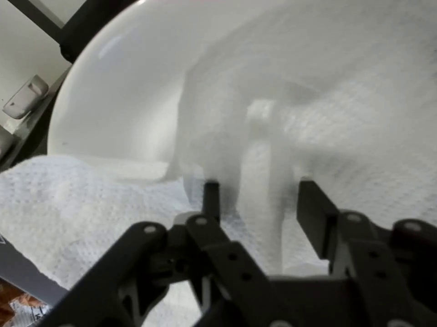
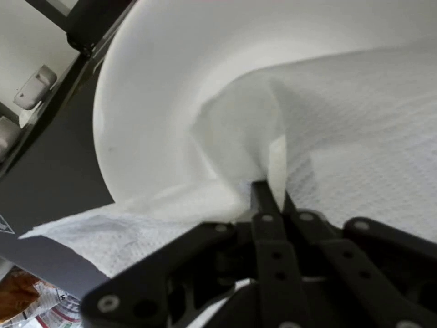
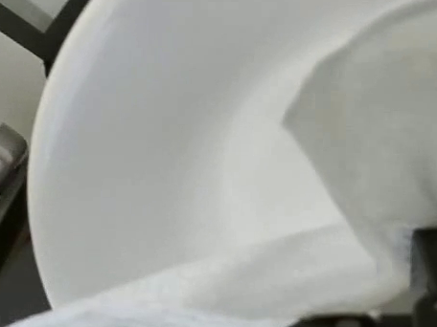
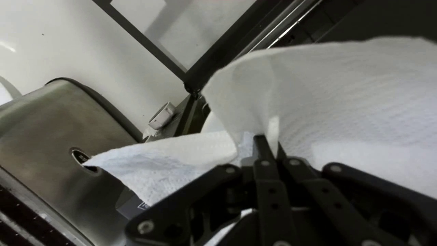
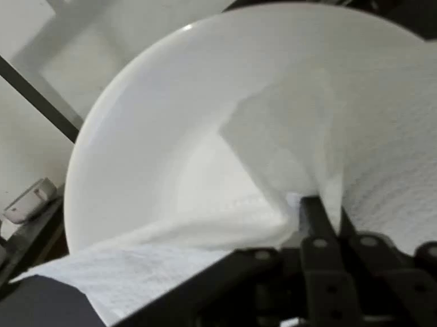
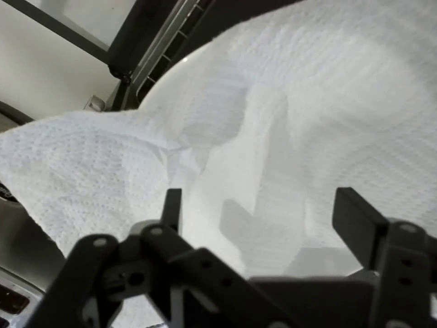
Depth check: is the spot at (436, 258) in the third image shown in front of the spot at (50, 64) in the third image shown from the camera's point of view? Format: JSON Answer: {"answer": true}
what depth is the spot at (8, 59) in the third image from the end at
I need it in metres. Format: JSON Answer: {"answer_m": 0.409}
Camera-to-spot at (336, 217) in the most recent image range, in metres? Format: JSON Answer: {"answer_m": 0.167}
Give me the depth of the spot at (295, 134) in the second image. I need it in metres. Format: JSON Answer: {"answer_m": 0.162}
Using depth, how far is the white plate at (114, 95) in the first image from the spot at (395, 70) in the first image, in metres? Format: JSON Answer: {"answer_m": 0.117}
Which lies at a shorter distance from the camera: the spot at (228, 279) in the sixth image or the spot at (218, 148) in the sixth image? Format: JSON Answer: {"answer": "spot at (228, 279) in the sixth image"}
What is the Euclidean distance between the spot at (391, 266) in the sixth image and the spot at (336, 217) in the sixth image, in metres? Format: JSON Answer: {"answer_m": 0.073}
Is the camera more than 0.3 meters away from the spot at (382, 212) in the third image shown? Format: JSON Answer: {"answer": false}
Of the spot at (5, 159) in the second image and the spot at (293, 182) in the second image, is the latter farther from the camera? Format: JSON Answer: {"answer": false}
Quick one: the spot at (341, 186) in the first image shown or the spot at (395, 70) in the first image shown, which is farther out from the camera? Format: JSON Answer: {"answer": "spot at (341, 186) in the first image shown"}
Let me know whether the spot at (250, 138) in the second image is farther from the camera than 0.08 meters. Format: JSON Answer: {"answer": true}
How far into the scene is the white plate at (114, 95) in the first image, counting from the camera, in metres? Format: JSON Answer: {"answer_m": 0.145}
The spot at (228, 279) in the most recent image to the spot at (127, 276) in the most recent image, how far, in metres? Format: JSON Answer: {"answer_m": 0.041}
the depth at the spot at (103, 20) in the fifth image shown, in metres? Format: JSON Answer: {"answer_m": 0.350}
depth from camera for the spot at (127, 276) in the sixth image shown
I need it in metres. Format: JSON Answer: {"answer_m": 0.110}
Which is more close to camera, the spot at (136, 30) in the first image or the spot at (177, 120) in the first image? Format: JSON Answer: {"answer": "spot at (136, 30) in the first image"}
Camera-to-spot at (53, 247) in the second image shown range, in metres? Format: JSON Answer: {"answer_m": 0.200}
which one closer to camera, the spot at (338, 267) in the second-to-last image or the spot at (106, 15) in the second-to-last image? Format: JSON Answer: {"answer": "spot at (338, 267) in the second-to-last image"}
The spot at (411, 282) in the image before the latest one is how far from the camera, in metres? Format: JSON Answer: {"answer_m": 0.096}
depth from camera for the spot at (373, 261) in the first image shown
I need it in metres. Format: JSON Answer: {"answer_m": 0.096}
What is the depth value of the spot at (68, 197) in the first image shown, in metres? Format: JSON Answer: {"answer_m": 0.143}
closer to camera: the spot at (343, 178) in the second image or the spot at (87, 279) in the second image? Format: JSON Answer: {"answer": "spot at (343, 178) in the second image"}
